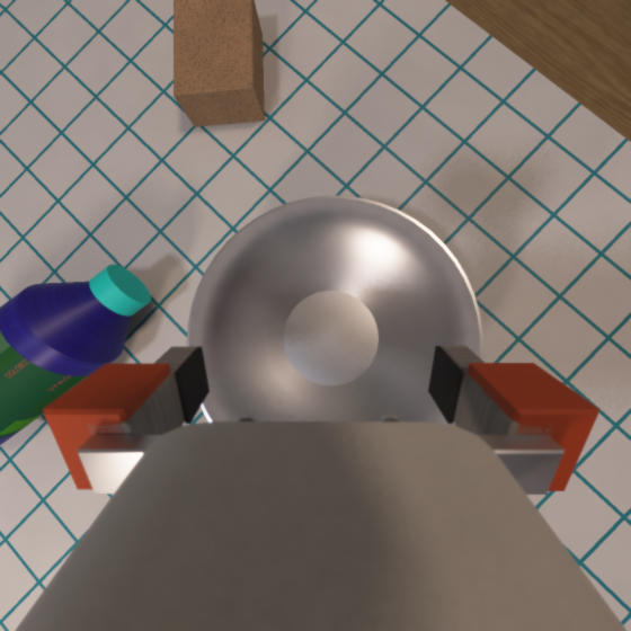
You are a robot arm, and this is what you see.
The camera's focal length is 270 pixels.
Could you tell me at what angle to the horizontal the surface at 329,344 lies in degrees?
0°

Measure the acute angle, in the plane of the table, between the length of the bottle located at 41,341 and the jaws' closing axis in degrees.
36°

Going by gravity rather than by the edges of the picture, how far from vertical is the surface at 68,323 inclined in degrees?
49°

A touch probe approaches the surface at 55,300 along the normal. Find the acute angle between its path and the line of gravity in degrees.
36°

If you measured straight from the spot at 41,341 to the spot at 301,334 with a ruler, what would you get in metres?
0.141 m

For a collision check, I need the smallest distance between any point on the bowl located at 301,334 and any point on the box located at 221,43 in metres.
0.089 m

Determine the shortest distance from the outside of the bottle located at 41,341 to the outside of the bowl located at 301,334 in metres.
0.039 m

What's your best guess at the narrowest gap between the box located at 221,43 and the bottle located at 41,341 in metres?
0.117 m

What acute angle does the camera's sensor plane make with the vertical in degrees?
84°

